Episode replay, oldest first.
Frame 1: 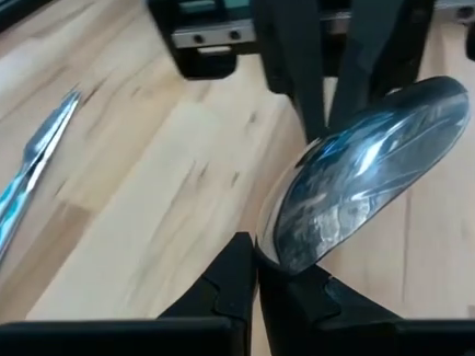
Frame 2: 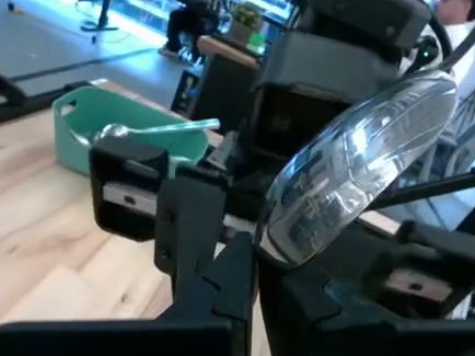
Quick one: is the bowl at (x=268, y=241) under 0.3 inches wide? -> nope
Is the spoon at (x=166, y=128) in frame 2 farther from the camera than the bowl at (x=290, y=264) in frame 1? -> yep
